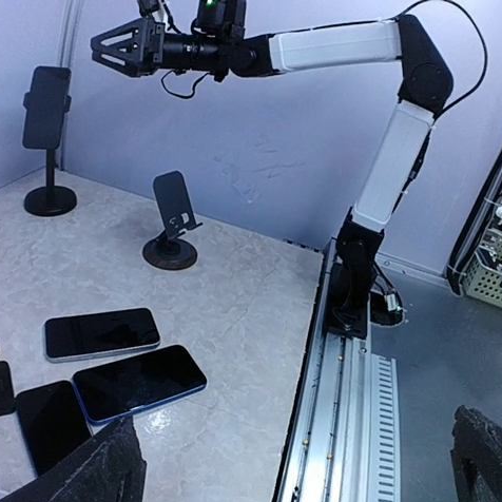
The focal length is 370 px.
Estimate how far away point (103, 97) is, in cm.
74.9
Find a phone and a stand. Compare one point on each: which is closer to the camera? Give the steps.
Phone: at (137, 384), depth ≈ 36.9 cm
Stand: at (168, 252), depth ≈ 59.6 cm
Comparison: 36.9 < 59.6
Closer to the camera: phone
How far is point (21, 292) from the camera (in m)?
0.424
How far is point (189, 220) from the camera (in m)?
0.587
